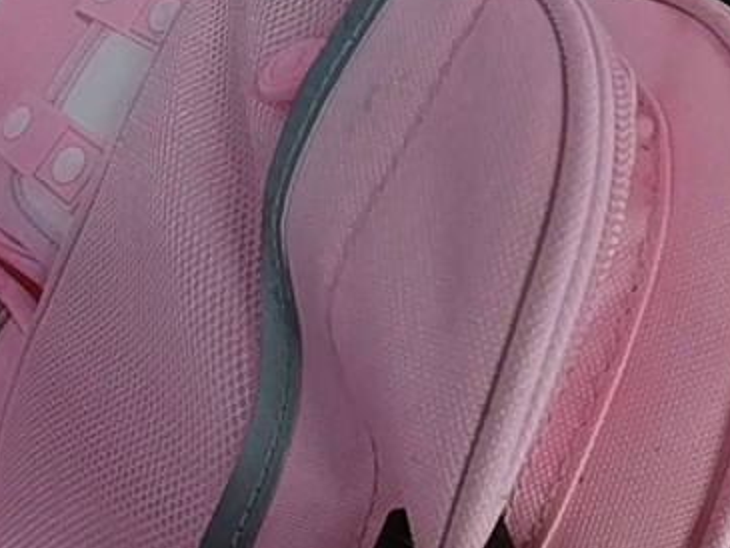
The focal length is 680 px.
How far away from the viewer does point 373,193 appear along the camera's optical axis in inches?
4.28

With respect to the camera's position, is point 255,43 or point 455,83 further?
point 255,43

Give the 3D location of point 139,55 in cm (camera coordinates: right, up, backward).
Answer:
(-8.0, 7.4, -22.1)

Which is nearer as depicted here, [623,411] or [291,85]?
[623,411]

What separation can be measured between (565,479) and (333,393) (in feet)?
0.137

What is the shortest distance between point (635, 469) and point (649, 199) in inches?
1.60

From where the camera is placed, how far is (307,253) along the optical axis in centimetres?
11.8

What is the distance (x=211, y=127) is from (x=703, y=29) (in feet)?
0.329

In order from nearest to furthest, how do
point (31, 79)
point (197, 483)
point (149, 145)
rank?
point (197, 483), point (149, 145), point (31, 79)

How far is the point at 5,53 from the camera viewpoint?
0.236 meters

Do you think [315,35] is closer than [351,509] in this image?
No

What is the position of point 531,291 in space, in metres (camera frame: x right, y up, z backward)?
(0.021, -0.002, -0.084)

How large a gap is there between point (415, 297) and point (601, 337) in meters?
0.027

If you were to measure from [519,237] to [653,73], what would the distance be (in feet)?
0.144

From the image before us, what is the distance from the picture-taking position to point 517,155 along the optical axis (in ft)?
0.300

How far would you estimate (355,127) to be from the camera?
11.6 cm

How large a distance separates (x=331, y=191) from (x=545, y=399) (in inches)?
2.09

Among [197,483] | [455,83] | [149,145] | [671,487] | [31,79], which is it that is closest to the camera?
[671,487]

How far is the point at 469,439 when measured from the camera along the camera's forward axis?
3.23 inches

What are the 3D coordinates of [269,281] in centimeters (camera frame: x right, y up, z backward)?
(-1.8, -0.1, -12.9)

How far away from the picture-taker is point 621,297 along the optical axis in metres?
0.094

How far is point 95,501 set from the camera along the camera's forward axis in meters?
0.142

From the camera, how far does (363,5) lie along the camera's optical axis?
12.4cm
